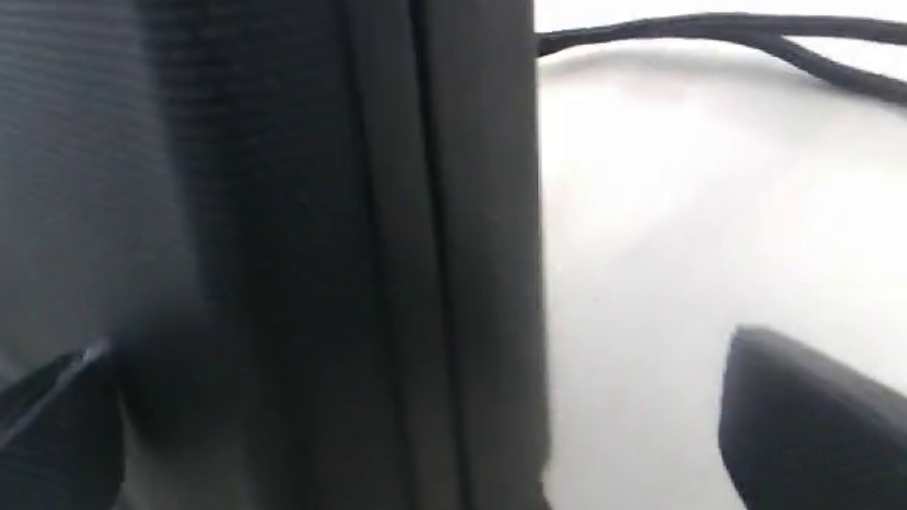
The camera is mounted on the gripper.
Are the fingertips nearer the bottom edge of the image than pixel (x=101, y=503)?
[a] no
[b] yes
a
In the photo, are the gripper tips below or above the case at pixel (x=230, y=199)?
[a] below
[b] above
a
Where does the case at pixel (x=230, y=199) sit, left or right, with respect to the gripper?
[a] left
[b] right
a
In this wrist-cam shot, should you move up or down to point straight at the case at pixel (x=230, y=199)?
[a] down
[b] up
b
